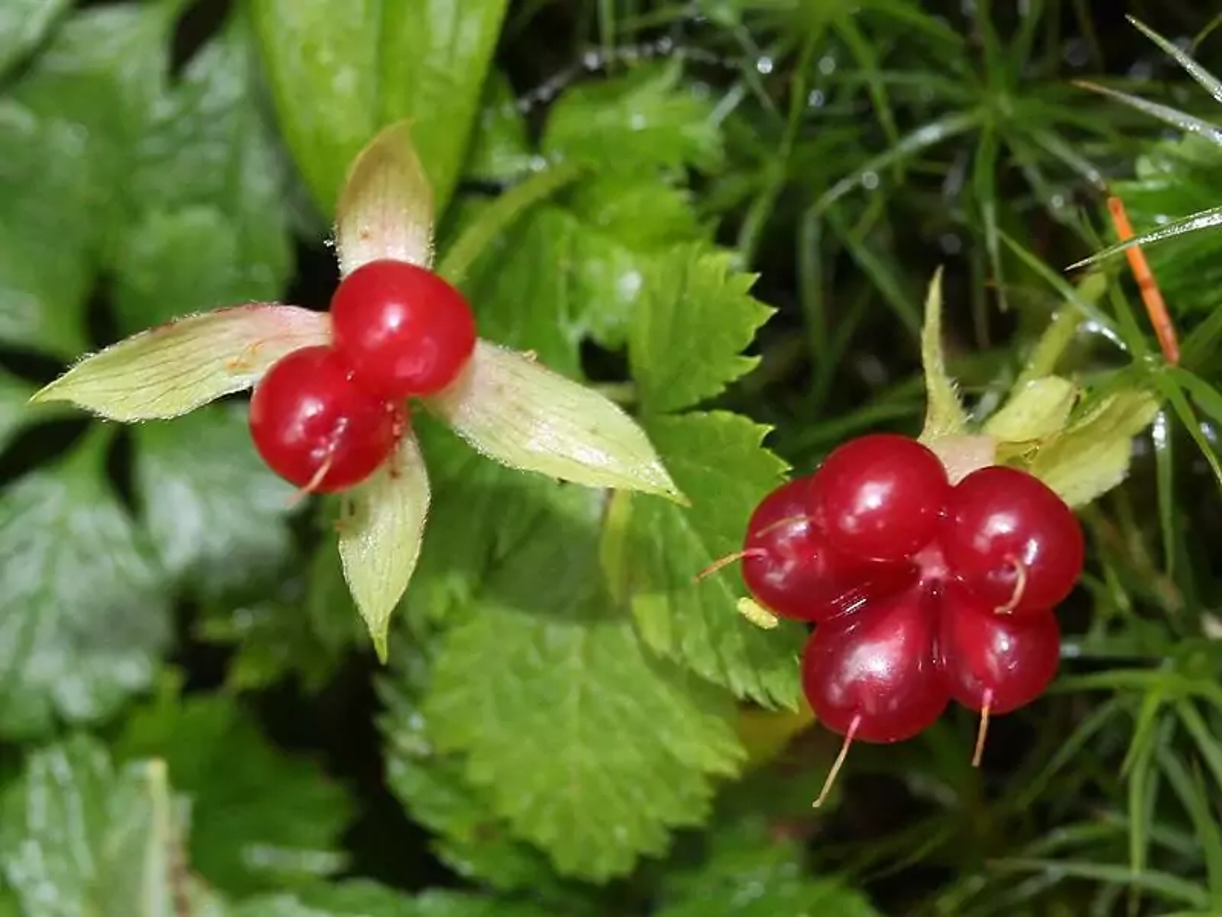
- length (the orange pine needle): 1.1cm.
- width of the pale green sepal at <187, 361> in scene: 0.5cm.
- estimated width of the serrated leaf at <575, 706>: 1.8cm.
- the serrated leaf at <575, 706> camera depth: 14.9cm.
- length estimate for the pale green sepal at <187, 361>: 1.8cm.
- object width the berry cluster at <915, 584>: 2.0cm.
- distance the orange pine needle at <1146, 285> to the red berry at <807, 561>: 3.4cm.
